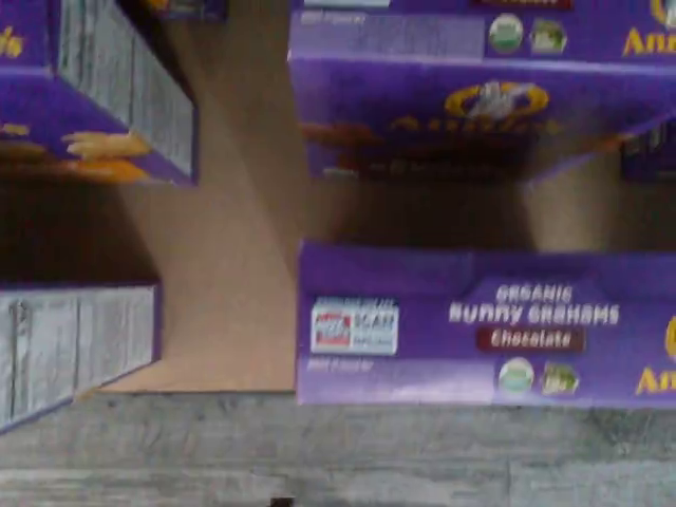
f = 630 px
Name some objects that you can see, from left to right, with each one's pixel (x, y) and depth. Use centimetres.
1. purple cracker box: [58, 345], 23.7 cm
2. purple cracker box: [83, 95], 21.1 cm
3. purple cracker box: [376, 325], 18.2 cm
4. purple cracker box: [495, 90], 20.7 cm

